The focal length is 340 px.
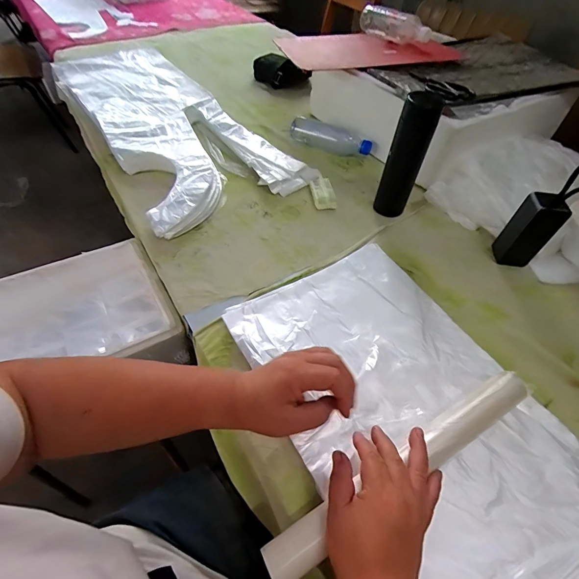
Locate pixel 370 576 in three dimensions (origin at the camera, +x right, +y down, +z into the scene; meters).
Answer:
(0.066, 0.234, 0.275)

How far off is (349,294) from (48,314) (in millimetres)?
571

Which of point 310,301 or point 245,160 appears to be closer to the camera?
point 310,301

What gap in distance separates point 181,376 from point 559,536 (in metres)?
0.433

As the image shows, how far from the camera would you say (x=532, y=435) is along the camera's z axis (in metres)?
0.419

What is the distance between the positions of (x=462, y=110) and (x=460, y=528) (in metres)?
0.992

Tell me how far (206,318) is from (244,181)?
38.2 cm

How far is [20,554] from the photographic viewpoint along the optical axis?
0.214m

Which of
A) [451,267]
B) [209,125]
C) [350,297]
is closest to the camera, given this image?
[350,297]

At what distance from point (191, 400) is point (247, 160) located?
0.603 metres

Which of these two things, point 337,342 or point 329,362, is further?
point 337,342

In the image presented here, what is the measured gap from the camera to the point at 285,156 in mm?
797

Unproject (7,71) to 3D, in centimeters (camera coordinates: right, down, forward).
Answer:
(-132.8, -102.8, 158.6)

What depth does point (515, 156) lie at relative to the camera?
0.729 m

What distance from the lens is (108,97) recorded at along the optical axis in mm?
949

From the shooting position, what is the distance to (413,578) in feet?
0.961

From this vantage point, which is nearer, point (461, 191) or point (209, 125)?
point (461, 191)

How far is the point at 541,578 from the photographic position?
334 millimetres

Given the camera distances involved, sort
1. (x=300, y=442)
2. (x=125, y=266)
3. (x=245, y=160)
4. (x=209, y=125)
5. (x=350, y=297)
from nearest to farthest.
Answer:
(x=300, y=442)
(x=350, y=297)
(x=125, y=266)
(x=245, y=160)
(x=209, y=125)

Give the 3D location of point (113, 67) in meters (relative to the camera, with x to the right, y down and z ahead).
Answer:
(-0.565, -0.713, 1.080)

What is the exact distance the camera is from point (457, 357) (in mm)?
472

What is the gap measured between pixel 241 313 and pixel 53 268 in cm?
41.0

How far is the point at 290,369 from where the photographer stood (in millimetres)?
336
